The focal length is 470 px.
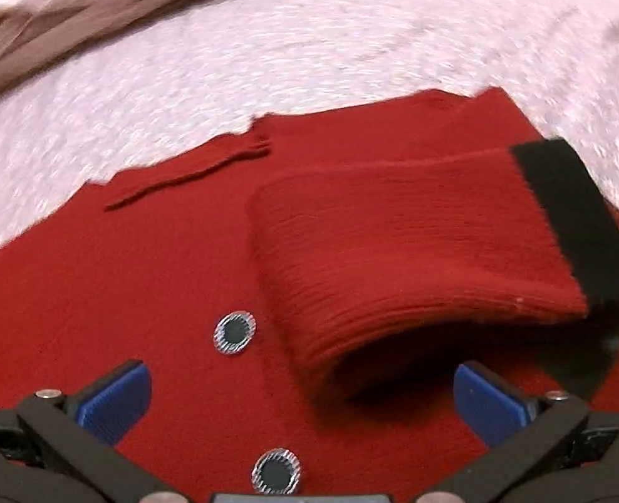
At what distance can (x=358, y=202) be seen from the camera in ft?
0.712

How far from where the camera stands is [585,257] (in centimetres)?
19.8

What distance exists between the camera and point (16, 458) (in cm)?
7.7

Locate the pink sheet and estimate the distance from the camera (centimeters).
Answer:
[366, 39], 44.4 centimeters

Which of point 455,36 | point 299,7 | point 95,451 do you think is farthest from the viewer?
point 299,7

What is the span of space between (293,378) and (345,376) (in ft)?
0.097

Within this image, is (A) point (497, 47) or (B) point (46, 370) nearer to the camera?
(B) point (46, 370)

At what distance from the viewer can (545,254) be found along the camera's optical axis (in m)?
0.201

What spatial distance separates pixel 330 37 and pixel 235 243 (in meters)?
0.300

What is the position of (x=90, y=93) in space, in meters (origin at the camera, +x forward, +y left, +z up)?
(0.454, 0.240, 0.174)

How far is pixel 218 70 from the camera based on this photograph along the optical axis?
1.437ft

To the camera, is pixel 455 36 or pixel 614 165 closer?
pixel 614 165

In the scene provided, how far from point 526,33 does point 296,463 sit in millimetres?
473

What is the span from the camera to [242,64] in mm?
443

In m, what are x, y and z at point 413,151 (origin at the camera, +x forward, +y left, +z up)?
(0.293, -0.067, 0.065)

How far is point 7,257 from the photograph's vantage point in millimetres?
278

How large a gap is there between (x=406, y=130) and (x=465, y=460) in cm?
21.7

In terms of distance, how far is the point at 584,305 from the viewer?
18.3 cm
